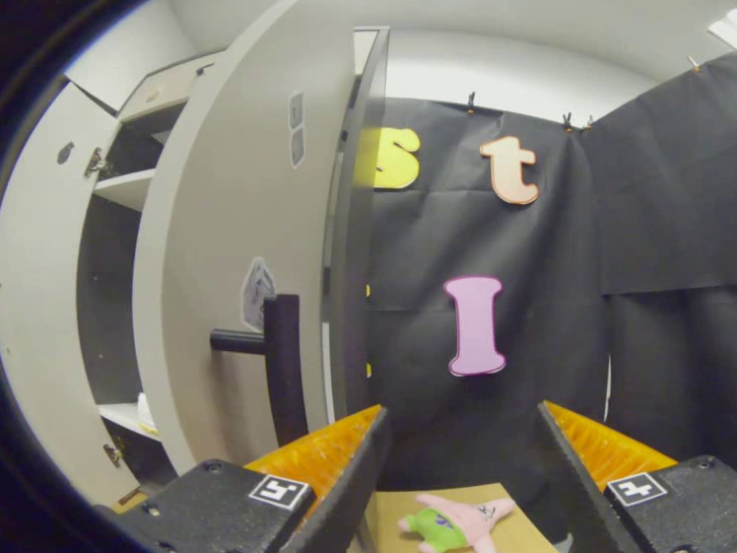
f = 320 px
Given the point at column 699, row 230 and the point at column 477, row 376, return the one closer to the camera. It's the point at column 699, row 230.
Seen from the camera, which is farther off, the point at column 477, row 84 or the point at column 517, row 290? The point at column 477, row 84 is the farther one.
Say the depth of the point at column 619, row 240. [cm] I'd say 69.9 centimetres.
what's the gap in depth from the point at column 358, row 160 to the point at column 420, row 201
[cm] The gap is 50.6 centimetres.
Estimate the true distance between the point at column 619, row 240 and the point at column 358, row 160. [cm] It comes to 81.0 centimetres.
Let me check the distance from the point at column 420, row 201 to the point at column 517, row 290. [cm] Somewhere around 39.7 centimetres.
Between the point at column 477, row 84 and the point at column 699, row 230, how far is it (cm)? Somewhere around 95.1 centimetres.
